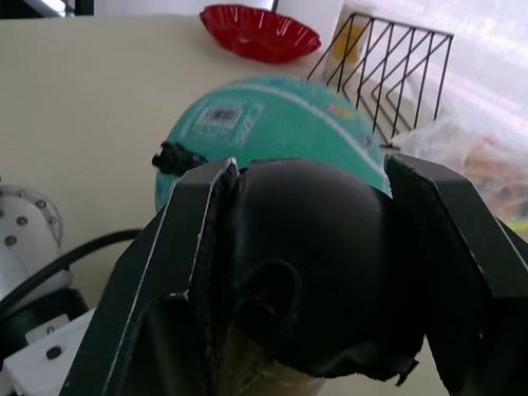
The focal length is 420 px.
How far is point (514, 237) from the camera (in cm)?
6.3
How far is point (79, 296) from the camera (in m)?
0.232
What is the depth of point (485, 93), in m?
0.778
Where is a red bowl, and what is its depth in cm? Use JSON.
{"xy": [264, 46], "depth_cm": 74.4}
